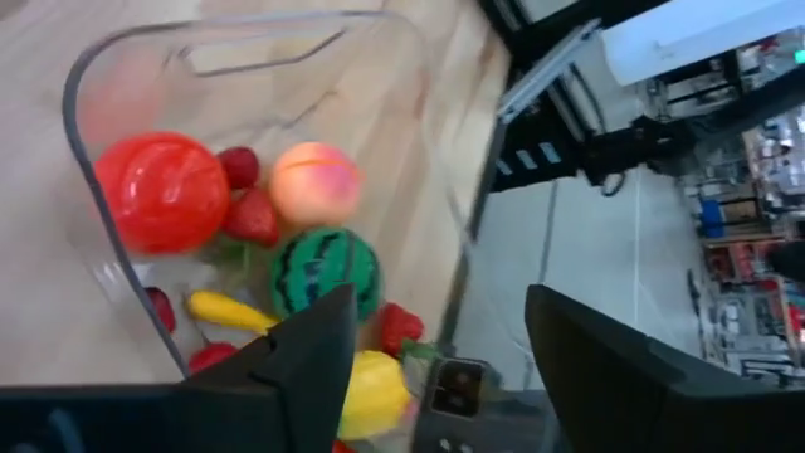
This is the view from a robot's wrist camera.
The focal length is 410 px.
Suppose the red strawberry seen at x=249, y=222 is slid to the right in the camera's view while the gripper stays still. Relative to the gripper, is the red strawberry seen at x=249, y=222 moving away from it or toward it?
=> toward it
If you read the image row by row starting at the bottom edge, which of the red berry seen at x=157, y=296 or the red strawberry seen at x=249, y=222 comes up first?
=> the red berry
